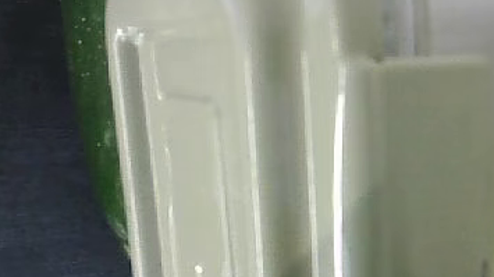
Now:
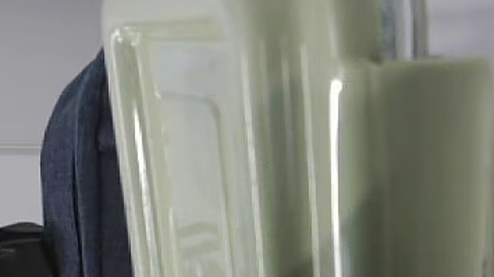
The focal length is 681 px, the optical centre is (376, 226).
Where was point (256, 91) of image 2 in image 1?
moved
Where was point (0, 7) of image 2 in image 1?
out of view
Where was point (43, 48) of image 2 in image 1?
out of view
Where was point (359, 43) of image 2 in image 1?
moved
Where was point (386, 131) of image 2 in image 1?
moved
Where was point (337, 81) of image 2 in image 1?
moved
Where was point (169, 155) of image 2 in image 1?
moved
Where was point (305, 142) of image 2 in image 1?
moved
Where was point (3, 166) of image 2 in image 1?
out of view
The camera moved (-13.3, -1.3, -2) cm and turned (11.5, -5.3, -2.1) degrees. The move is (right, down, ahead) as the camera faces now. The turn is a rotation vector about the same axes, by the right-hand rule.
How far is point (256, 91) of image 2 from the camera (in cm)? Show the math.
In image 1: it moved, so can't triangulate
Depth by eye ≈ 9.6 cm
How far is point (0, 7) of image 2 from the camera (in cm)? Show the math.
In image 1: out of view, so can't triangulate
Depth by eye ≈ 132.5 cm
